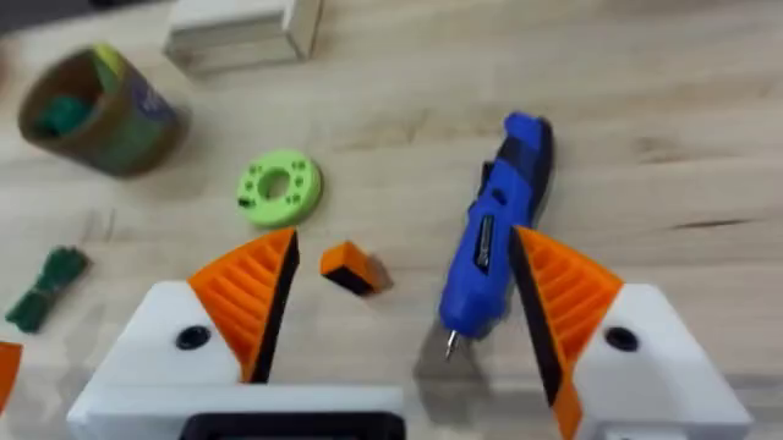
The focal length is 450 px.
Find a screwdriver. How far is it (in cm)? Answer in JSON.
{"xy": [496, 238], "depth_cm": 34.8}
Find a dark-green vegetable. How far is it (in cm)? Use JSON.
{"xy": [47, 284], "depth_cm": 48.9}
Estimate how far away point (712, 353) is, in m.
0.32
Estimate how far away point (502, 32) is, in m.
0.48
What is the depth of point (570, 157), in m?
0.40
